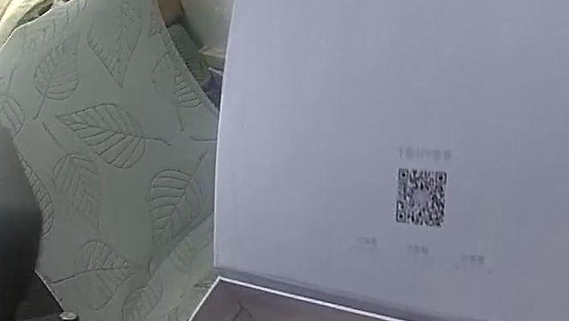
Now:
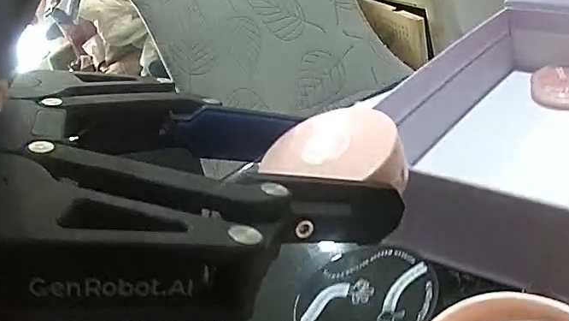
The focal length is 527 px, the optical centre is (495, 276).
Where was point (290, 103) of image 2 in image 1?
[147, 242]
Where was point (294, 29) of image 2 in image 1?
[132, 152]
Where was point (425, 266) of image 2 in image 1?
out of view
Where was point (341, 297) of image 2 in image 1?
out of view
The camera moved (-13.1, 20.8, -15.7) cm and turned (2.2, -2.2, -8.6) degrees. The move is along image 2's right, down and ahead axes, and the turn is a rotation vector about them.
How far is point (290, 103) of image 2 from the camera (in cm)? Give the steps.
Same point in image 1: (147, 242)
Lens distortion: too large to triangulate
Estimated depth: about 86.1 cm
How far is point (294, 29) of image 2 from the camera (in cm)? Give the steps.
Same point in image 1: (132, 152)
Lens distortion: too large to triangulate
Estimated depth: about 83.8 cm
